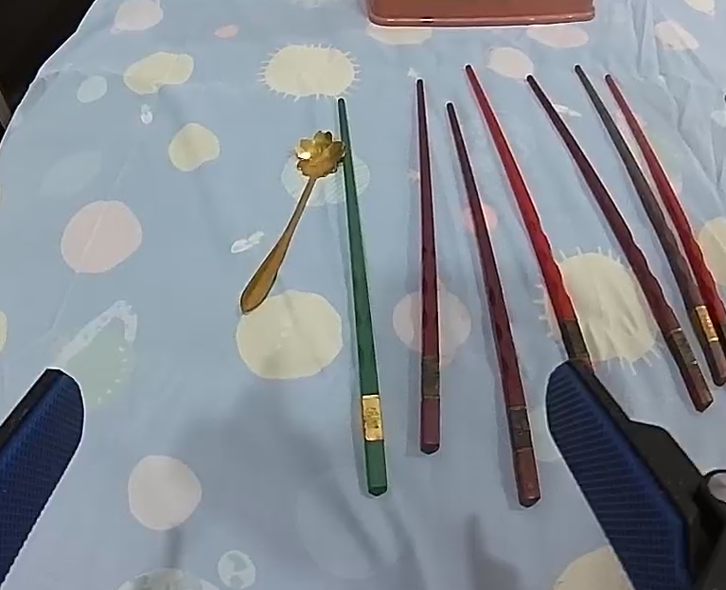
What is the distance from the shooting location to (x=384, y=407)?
23.7 cm

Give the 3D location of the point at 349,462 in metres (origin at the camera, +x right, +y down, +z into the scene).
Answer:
(-0.004, 0.066, 0.222)

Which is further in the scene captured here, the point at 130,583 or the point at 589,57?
the point at 589,57

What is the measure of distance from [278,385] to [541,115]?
0.233m

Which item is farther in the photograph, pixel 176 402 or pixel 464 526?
pixel 176 402

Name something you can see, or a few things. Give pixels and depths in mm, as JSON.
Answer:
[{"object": "gold spoon", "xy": [289, 228], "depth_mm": 294}, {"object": "blue spotted tablecloth", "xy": [216, 531], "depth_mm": 203}]

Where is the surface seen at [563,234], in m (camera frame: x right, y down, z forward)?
(0.104, -0.029, 0.288)

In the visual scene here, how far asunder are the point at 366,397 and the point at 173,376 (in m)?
0.083

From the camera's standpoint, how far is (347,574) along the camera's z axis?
0.643 ft

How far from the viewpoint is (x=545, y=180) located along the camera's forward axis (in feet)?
1.017

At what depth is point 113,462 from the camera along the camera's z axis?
216 mm

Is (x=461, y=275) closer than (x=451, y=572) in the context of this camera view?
No

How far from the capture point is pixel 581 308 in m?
0.263

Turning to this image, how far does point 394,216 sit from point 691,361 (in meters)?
0.166

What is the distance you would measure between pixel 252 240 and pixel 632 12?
37.6 cm

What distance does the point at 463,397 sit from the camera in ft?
0.786

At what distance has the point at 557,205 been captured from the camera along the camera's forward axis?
0.299 meters

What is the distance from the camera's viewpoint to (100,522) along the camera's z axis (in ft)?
0.659
